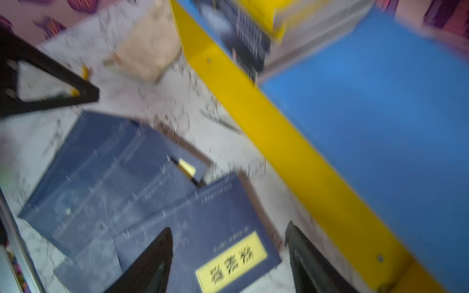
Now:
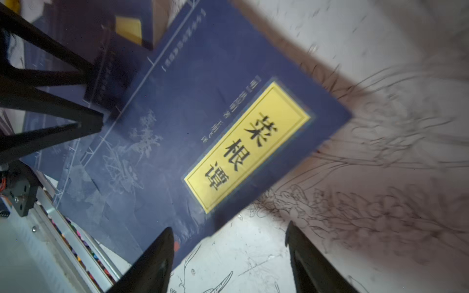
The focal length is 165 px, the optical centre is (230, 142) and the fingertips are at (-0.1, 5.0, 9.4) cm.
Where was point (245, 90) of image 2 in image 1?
[241, 230]
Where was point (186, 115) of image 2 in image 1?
[207, 232]
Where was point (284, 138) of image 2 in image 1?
[255, 262]
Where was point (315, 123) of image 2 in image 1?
[268, 259]
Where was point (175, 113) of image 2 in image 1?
[200, 228]
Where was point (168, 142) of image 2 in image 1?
[191, 244]
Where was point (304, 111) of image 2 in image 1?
[266, 251]
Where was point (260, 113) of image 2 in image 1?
[247, 244]
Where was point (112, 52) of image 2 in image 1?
[169, 174]
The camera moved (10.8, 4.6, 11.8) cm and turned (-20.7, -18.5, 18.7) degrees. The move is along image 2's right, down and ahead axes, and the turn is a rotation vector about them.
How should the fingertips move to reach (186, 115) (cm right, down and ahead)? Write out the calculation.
Match in image 1: (207, 232)
Lens distortion: small
Corrected for the turn = (207, 232) rotated by (20.7, 18.5, -18.7) degrees = (278, 161)
Shift in x = 278 - 186 = 92 px
Pixels from centre = 278 - 230 = 48 px
Depth = (focal length × move right - pixels from centre × move ahead) / shift = (165 × 10.8 - 48 × 11.8) / 92 = (1782 - 566.4) / 92 = 1215.6 / 92 = 13.2 cm
Right of the camera = (x - centre x) × depth / focal length = (186 - 230) × 13.2 / 165 = -3.5 cm
Down from the camera = (y - centre y) × depth / focal length = (115 - 142) × 13.2 / 165 = -2.2 cm
Offset = (right, down, depth) - fingertips = (-3.5, -2.2, 13.2) - (-0.1, 5.0, 9.4) = (-3.4, -7.2, 3.8) cm
Would closing now pinch that exact spot? no
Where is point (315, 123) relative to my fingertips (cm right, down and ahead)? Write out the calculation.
Match in image 1: (268, 259)
Lens distortion: small, but non-square pixels can throw off triangulation
Depth ≈ 9.1 cm
Right of the camera = (x - centre x) × depth / focal length = (315 - 230) × 9.1 / 165 = 4.7 cm
Down from the camera = (y - centre y) × depth / focal length = (123 - 142) × 9.1 / 165 = -1.0 cm
Offset = (right, down, depth) - fingertips = (4.7, -1.0, 9.1) - (-0.1, 5.0, 9.4) = (4.8, -6.0, -0.3) cm
Would closing now pinch that exact spot? no
